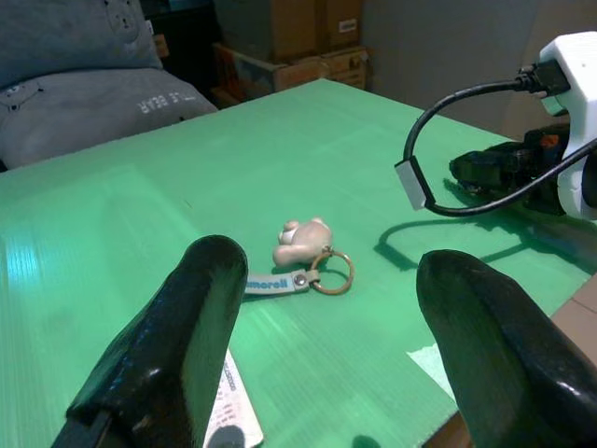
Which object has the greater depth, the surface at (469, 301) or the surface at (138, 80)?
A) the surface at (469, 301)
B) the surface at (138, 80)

B

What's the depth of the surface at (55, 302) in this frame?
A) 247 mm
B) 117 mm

A

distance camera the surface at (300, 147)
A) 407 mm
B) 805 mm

A

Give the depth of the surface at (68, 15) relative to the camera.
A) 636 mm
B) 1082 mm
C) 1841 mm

A

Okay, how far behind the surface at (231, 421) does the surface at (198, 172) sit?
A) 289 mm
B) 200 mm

B

